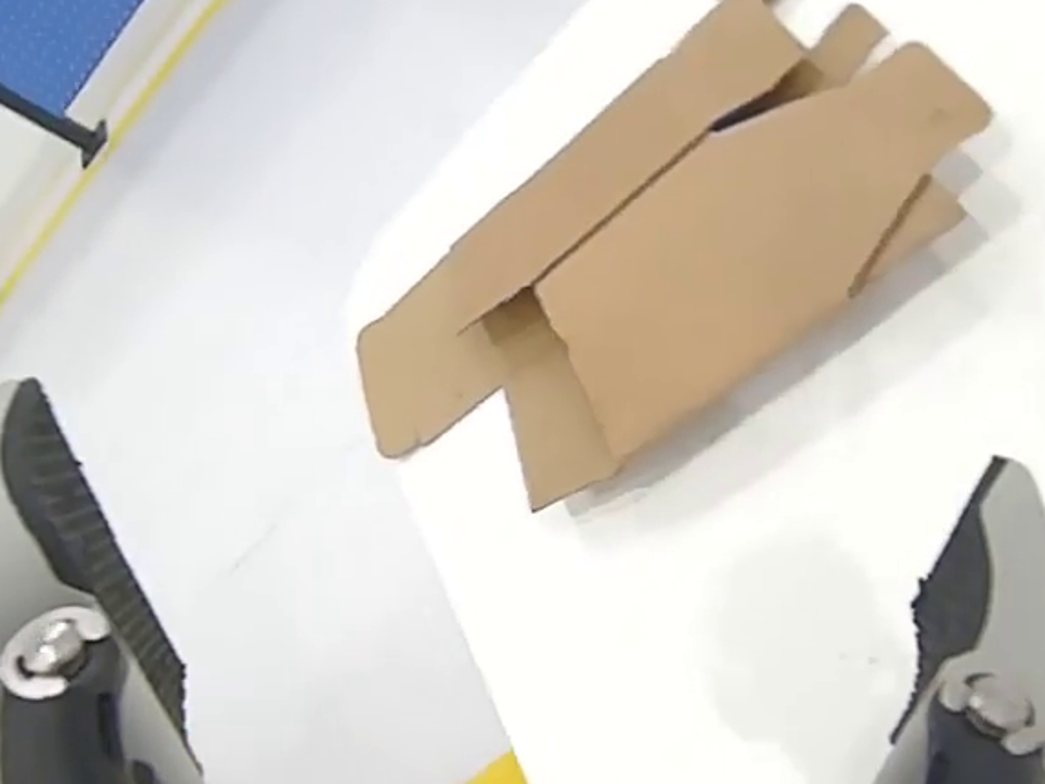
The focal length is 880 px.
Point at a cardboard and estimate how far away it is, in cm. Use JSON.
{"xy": [753, 180], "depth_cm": 26.3}
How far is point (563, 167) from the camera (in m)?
0.334
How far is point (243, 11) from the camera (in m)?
2.168
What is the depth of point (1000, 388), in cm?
22.0
